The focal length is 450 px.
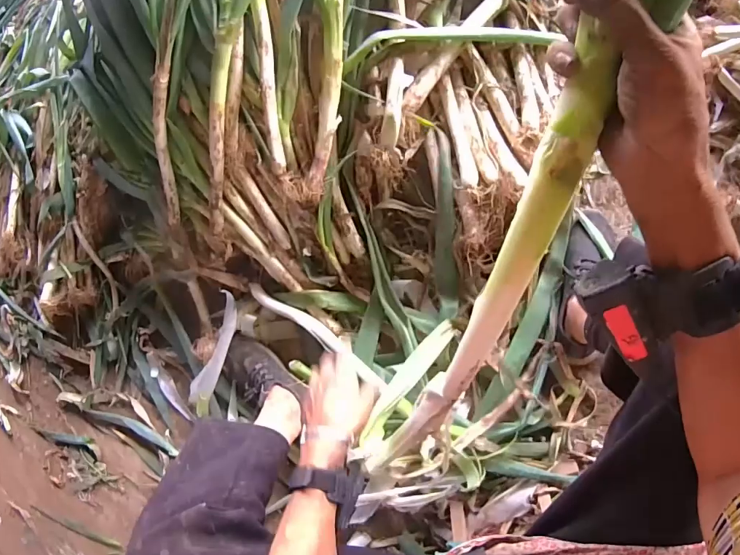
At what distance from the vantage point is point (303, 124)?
0.65m

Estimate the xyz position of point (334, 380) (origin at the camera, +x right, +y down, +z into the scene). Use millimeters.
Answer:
(-40, 114, 487)

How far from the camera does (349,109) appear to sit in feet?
2.25

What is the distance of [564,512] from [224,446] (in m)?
0.45

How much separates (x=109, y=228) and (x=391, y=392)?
714 mm

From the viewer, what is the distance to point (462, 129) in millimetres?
639

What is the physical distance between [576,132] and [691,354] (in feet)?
0.45

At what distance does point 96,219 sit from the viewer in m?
0.85

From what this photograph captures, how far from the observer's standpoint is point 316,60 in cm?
61.4

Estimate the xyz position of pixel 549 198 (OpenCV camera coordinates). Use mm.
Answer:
(95, -43, 224)

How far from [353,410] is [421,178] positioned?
1.321ft

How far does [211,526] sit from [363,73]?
0.65m

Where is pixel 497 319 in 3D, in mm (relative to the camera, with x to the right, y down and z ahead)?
(87, 29, 298)

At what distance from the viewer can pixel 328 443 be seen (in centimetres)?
41.2

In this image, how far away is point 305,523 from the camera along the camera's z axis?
0.35m

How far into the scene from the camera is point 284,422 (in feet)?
2.20

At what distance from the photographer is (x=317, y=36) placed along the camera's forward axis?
23.31 inches

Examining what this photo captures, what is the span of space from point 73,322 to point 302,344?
0.66m
